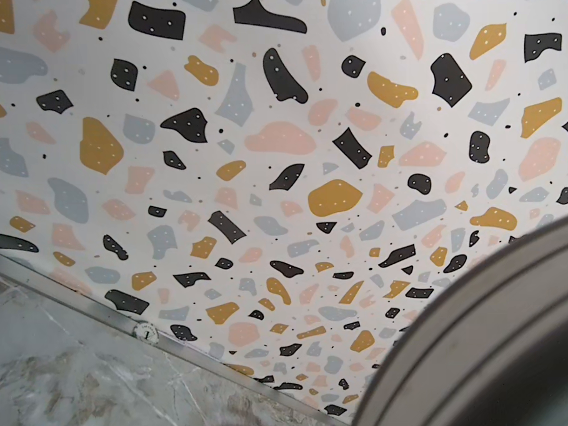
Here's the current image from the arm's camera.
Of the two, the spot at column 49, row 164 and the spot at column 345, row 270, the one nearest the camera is the spot at column 49, row 164.
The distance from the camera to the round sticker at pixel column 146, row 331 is 65.1 cm.
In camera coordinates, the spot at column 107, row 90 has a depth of 42.7 cm.
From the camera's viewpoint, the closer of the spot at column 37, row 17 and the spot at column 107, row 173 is the spot at column 37, row 17.
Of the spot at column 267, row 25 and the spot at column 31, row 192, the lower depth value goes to the spot at column 267, row 25.
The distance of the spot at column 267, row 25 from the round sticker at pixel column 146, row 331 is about 45.0 cm.
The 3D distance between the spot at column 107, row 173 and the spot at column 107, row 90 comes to 9.4 cm.
